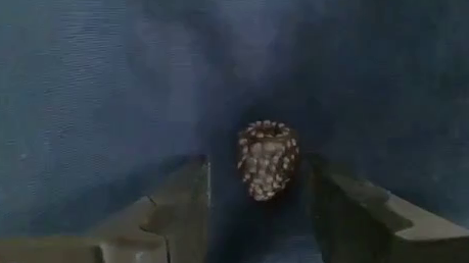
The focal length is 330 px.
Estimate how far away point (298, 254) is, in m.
0.108
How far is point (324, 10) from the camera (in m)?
0.101
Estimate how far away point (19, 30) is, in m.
0.086
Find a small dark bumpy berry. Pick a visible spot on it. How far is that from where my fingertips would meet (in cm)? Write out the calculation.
Where the fingertips would meet: pixel (262, 165), depth ≈ 10.9 cm
Small dark bumpy berry: pixel (268, 159), depth ≈ 10.0 cm
Ahead = object depth - fingertip depth = 10.0 - 10.9 = -0.9 cm
Right of the fingertips ≈ 0.1 cm
Down from the fingertips ≈ -0.3 cm
Straight-line distance = √(ahead² + right² + down²) = √((-0.9)² + 0.1² + (-0.3)²) = 1.0 cm
